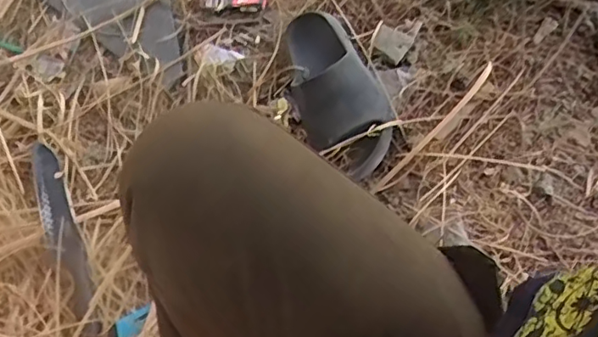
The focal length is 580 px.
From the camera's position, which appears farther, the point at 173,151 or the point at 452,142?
the point at 452,142

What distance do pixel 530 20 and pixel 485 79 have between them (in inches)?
4.92

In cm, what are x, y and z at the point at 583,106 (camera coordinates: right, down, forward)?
(40.0, -8.7, 80.7)

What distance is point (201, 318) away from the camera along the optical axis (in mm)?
394

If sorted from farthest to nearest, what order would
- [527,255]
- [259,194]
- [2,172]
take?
[2,172] > [527,255] > [259,194]

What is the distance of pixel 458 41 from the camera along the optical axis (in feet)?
2.807

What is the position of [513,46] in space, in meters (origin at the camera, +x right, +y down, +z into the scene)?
(0.314, -0.178, 0.839)

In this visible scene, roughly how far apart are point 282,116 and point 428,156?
0.723 ft

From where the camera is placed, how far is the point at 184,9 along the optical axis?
921 millimetres

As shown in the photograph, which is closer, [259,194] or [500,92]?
[259,194]

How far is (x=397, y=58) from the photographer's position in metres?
0.844

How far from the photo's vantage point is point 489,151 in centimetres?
80.3

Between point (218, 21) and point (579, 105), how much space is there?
21.75 inches

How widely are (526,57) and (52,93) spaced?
2.319 feet

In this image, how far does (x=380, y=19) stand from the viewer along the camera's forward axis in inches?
34.84

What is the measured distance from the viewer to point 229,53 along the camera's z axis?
2.918 ft

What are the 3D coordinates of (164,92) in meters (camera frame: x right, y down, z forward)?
(-0.197, -0.112, 0.848)

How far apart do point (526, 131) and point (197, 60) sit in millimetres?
490

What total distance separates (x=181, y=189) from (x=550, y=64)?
660mm

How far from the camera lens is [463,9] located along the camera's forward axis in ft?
2.831

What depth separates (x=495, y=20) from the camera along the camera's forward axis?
2.801 ft

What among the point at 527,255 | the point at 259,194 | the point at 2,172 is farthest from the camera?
the point at 2,172

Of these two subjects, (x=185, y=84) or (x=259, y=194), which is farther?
(x=185, y=84)
